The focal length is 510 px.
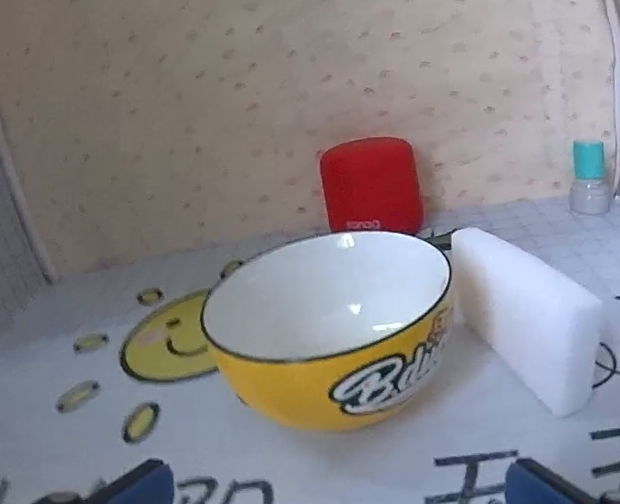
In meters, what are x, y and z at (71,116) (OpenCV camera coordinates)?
(-0.231, -0.140, 0.450)

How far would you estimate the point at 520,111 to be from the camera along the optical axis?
16.61 inches

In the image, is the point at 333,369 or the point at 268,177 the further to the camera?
the point at 268,177

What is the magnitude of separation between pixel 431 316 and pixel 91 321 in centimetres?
32.3

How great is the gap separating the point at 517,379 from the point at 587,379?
0.139ft

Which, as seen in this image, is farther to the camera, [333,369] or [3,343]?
[3,343]

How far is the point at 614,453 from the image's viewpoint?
0.18m

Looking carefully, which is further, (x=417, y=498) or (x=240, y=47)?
(x=240, y=47)

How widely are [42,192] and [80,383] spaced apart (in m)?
0.26

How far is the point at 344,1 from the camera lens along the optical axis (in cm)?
39.5

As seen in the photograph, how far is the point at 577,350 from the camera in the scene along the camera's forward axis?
0.633 feet

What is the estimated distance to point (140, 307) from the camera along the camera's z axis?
41.1cm

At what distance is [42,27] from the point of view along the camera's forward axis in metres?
0.41

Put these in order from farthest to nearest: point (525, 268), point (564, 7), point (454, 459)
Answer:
1. point (564, 7)
2. point (525, 268)
3. point (454, 459)

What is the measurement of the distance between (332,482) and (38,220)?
44.9cm

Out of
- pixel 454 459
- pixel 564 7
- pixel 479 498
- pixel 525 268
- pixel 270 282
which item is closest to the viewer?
pixel 479 498

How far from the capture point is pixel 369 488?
0.647 feet

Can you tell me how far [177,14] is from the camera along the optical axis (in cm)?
40.5

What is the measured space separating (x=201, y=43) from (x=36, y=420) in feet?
1.08

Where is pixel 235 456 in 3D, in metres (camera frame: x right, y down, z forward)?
(-0.037, 0.097, 0.231)

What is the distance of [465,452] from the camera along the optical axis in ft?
0.66

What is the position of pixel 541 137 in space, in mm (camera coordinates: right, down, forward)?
(208, -112, 429)

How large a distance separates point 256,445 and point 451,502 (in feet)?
0.33
